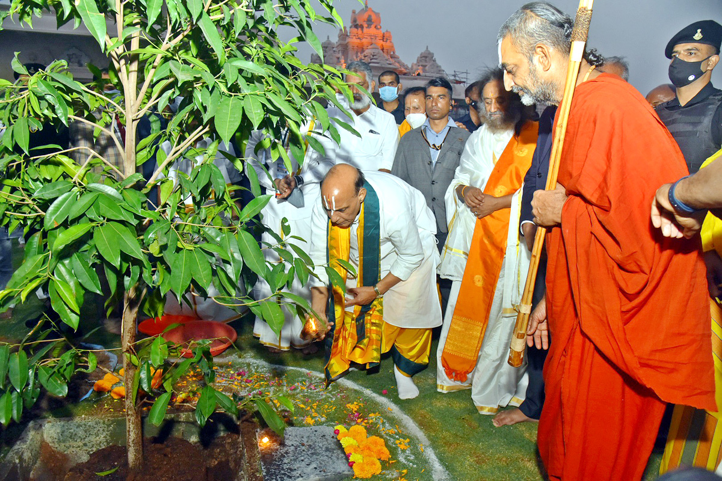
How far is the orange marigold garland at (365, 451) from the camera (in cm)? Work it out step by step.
Opposite edges: (340, 424), (364, 478)
True size ≈ 30.0 cm
Size in the image = sqrt((364 - 340)^2 + (478 - 424)^2) = 59 px
Focal length ≈ 540 px
Distance from the camera = focal length * true size / size in the image = 540 * 30.0 / 59 = 274.6 cm
